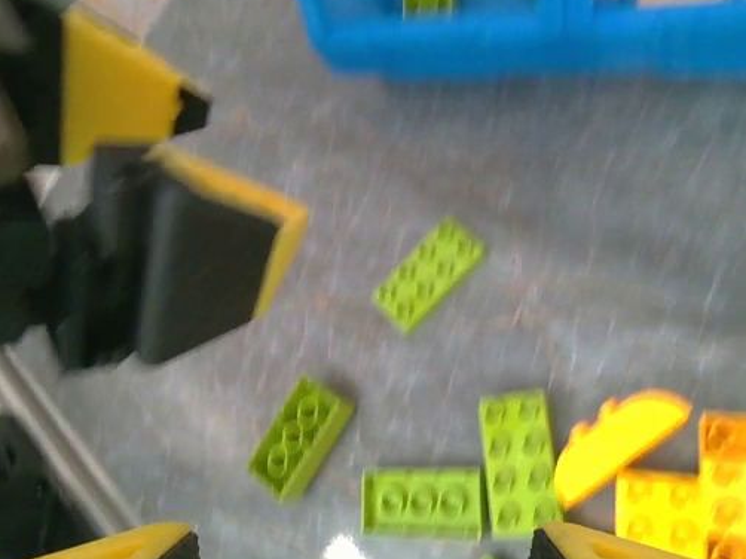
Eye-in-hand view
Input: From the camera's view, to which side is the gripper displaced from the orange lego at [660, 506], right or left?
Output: left
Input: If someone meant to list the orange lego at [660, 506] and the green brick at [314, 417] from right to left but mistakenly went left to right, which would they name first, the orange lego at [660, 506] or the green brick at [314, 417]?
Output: the green brick
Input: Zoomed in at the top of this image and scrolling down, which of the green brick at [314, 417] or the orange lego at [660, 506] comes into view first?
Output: the green brick
